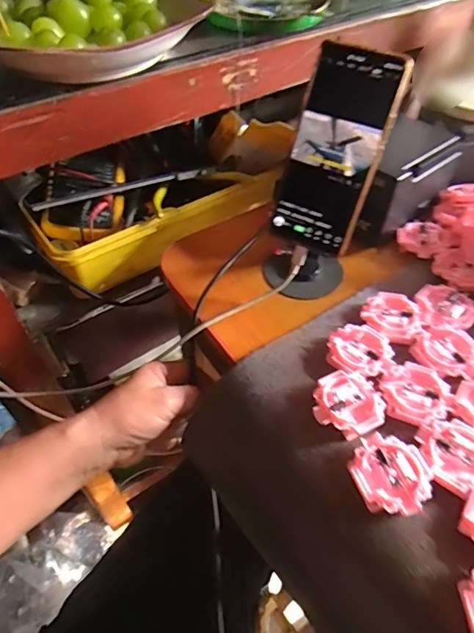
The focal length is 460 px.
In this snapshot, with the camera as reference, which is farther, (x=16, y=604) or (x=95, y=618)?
(x=16, y=604)

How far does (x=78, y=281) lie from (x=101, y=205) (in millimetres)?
90

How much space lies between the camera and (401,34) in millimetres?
538

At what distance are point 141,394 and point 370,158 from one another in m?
0.277

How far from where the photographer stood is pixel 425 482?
1.042 feet

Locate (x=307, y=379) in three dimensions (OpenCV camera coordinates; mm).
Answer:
(58, 52, 381)

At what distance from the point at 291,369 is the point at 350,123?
0.692 ft

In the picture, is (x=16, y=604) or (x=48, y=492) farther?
(x=16, y=604)

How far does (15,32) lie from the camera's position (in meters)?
0.336

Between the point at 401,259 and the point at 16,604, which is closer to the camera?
the point at 401,259

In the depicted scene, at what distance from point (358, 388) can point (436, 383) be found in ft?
0.216

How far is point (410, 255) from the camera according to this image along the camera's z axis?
49.8cm

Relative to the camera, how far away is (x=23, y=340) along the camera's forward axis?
0.494m

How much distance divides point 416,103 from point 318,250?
12.86 inches

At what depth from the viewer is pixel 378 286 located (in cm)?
46.5

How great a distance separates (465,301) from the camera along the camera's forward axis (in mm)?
432

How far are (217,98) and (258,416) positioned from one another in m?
0.298

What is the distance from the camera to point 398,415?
0.360 metres

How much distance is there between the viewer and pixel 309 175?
16.14 inches

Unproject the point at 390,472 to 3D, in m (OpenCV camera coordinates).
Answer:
(0.108, 0.110, 0.323)

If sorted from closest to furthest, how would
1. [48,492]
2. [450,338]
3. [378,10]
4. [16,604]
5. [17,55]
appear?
1. [17,55]
2. [48,492]
3. [450,338]
4. [378,10]
5. [16,604]

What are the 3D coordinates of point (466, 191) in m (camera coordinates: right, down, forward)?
(0.261, -0.142, 0.523)

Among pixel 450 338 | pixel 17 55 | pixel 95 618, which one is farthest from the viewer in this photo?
pixel 95 618
